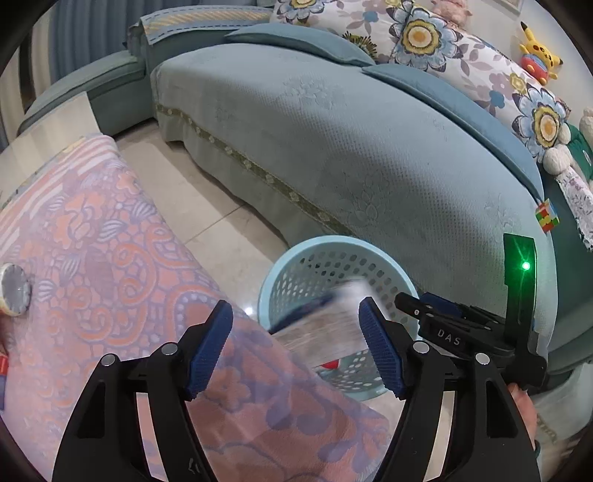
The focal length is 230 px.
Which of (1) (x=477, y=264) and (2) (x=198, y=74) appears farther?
(2) (x=198, y=74)

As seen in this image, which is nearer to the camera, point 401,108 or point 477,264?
point 477,264

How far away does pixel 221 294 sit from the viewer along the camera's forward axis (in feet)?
0.525

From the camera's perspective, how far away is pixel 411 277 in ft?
1.391

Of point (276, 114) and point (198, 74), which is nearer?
point (276, 114)

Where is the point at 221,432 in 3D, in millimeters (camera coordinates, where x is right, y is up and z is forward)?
(-46, -114, 98)

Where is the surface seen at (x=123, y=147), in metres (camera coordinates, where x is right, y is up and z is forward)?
(-0.873, 0.494, 0.826)

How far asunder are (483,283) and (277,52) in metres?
0.829

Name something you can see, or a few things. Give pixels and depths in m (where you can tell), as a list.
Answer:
- patterned cloth (111, 260): 0.144 m
- blurred pale packet (326, 326)
- blue basket (274, 282): 0.325 m

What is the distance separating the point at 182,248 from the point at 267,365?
0.112 meters

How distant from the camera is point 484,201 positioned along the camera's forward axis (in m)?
0.288

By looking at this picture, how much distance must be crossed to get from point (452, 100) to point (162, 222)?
2.404 ft

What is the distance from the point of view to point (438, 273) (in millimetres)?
368

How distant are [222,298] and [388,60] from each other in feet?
3.187

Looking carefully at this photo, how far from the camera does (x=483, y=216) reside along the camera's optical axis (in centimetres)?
27.4

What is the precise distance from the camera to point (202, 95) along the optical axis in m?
0.503

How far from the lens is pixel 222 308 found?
10.3 cm

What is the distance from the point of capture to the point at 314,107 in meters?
0.357
